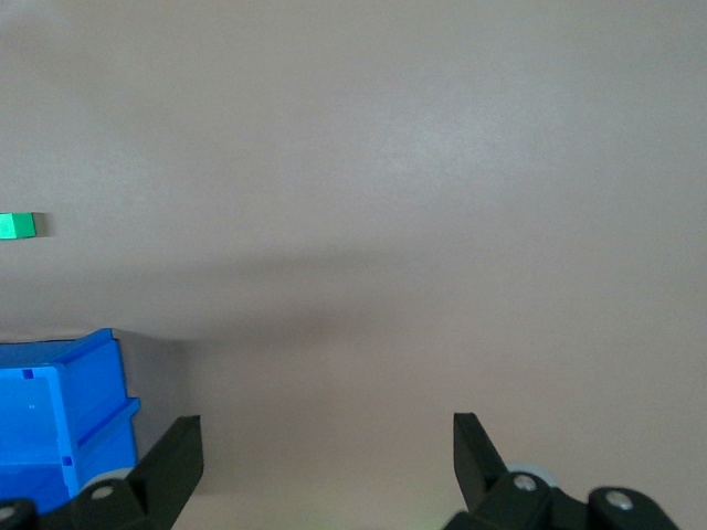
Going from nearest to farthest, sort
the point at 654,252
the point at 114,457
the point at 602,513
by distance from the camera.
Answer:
1. the point at 602,513
2. the point at 654,252
3. the point at 114,457

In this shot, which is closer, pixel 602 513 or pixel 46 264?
pixel 602 513

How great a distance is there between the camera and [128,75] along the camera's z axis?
1.924ft

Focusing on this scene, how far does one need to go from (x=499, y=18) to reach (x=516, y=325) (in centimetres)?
41.0

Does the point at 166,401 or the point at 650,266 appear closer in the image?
the point at 650,266

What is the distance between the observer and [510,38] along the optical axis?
0.545m

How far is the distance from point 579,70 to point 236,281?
21.45 inches

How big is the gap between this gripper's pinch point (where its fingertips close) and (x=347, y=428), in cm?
52.9

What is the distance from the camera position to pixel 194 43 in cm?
57.3

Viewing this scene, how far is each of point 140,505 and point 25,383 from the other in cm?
74.0

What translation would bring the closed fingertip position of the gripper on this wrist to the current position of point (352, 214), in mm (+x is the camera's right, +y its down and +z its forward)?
(6, -132, 436)

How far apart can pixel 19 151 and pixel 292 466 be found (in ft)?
2.047

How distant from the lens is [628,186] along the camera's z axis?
56.7 cm

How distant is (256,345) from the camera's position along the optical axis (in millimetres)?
644

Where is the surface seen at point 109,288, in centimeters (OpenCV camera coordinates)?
(-37.4, 3.3, 64.4)

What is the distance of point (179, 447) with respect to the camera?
0.429ft

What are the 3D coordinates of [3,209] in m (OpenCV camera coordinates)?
(-0.525, -0.086, 0.631)

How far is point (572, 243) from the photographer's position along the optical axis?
585 millimetres

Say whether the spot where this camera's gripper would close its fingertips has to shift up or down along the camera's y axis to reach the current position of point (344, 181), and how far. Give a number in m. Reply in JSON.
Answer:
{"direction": "up", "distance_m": 0.178}

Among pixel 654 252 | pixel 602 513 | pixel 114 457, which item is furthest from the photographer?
pixel 114 457

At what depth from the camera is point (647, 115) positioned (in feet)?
1.805

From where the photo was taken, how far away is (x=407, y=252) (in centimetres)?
60.4

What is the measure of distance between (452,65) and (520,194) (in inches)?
7.62

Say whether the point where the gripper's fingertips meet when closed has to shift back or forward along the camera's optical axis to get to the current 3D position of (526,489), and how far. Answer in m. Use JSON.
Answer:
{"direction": "back", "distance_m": 0.063}

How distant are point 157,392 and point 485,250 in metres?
0.546

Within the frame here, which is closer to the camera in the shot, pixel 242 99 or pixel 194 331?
pixel 242 99

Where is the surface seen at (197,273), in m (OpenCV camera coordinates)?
(-0.235, 0.010, 0.630)
